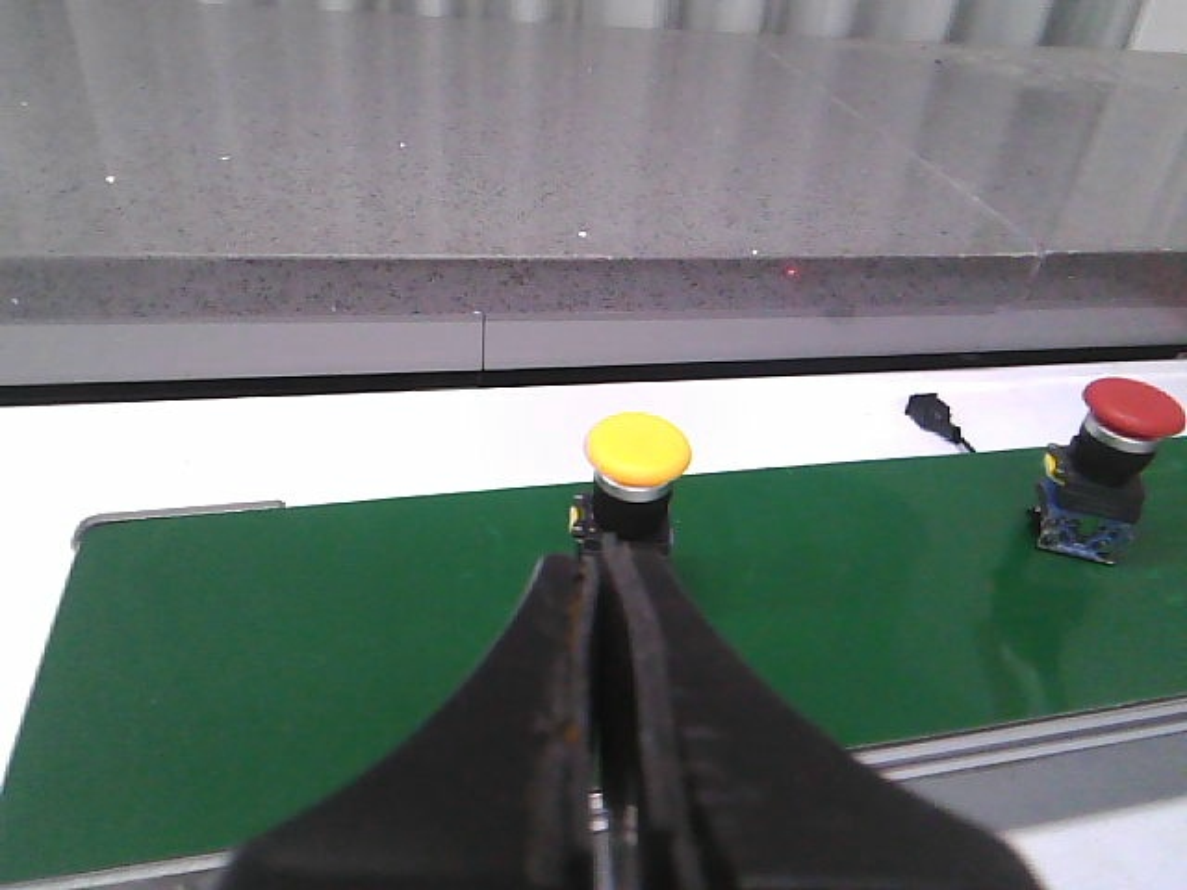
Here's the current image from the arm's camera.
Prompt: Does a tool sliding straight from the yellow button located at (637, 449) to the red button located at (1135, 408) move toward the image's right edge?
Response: yes

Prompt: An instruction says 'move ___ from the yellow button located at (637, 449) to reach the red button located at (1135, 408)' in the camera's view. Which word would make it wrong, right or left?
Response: left

